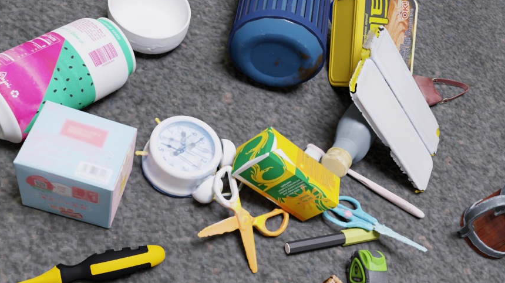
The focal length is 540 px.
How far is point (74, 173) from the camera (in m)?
0.514
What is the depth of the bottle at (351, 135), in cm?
69.9
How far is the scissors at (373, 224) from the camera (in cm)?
66.2
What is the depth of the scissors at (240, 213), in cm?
61.1
